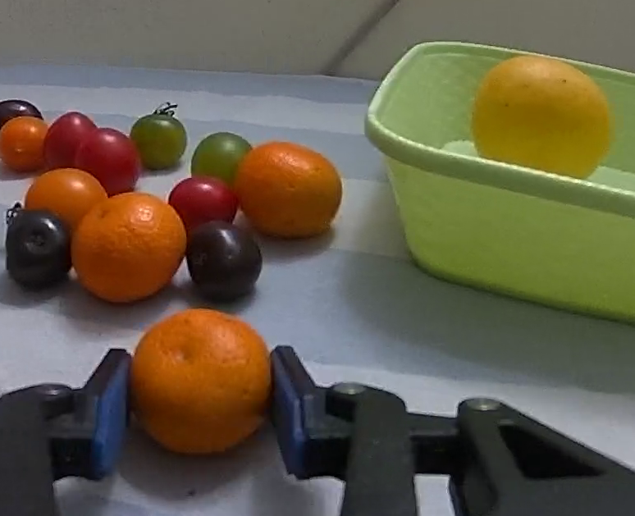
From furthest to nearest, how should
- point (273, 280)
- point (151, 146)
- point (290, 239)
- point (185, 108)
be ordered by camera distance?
point (185, 108) → point (151, 146) → point (290, 239) → point (273, 280)

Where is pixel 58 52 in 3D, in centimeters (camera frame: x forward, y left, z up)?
(45.7, 21.4, 17.4)

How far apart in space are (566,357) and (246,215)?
12.7cm

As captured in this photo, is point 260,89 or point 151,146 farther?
point 260,89

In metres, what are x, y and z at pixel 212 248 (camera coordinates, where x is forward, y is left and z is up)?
(0.190, 0.033, 0.003)

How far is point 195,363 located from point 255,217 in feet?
0.36

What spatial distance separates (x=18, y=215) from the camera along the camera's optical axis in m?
0.19

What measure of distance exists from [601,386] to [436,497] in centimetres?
7.3

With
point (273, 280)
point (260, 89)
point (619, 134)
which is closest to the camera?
point (273, 280)

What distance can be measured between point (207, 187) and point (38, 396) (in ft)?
0.46

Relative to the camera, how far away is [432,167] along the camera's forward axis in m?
0.18

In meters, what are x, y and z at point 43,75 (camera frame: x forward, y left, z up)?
(0.430, 0.215, 0.146)

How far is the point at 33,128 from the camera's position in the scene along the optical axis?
26.4cm

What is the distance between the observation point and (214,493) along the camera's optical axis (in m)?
0.14

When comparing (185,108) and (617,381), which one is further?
(185,108)

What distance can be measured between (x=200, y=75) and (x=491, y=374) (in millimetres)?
337

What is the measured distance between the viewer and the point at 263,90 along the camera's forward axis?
1.317ft

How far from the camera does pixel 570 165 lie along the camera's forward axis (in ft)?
0.77

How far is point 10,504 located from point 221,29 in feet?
1.43

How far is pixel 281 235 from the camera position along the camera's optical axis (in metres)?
0.23

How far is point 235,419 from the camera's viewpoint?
122 mm

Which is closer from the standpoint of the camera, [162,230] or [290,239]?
[162,230]

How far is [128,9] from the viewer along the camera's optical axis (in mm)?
436
